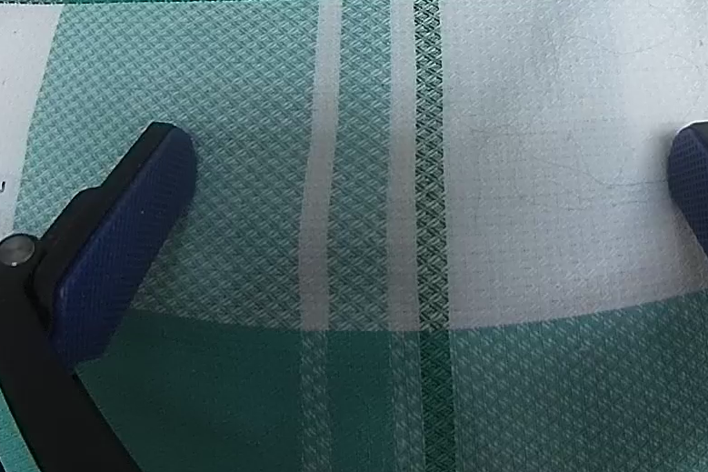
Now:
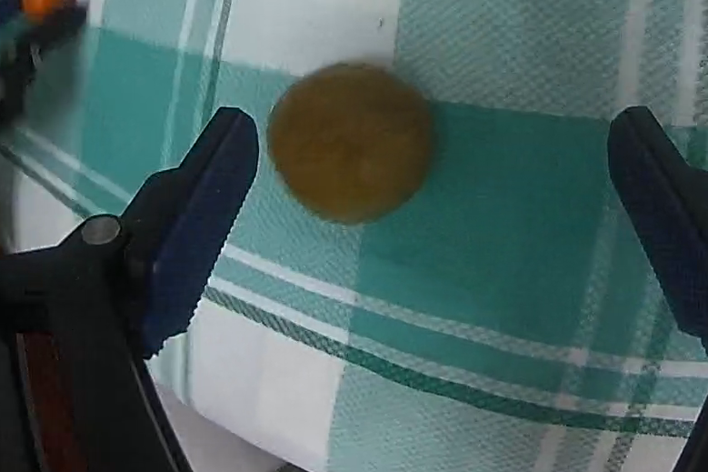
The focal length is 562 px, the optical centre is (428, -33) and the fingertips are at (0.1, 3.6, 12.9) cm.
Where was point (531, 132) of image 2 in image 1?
[181, 342]
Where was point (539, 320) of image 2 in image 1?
out of view
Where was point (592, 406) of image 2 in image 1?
out of view
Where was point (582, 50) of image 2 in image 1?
[249, 228]
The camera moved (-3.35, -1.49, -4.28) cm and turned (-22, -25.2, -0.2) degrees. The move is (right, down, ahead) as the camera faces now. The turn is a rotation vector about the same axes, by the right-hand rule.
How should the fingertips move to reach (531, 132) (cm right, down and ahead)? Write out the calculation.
In image 1: (181, 342)
Lens distortion: too large to triangulate
Depth by eye ≈ 16.3 cm
Right of the camera ≈ 3.1 cm
Down from the camera ≈ 5.0 cm
Offset = (right, down, depth) - fingertips = (3.1, 5.0, 16.3) - (0.1, 3.6, 12.9) = (3.0, 1.4, 3.4) cm
Would the fingertips close on that exact spot? no
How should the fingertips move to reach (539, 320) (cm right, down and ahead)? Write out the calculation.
In image 1: out of view, so can't triangulate
Depth by eye ≈ 14.5 cm
Right of the camera ≈ 3.4 cm
Down from the camera ≈ 10.8 cm
Offset = (right, down, depth) - fingertips = (3.4, 10.8, 14.5) - (0.1, 3.6, 12.9) = (3.3, 7.2, 1.6) cm
Would the fingertips close on that exact spot? no
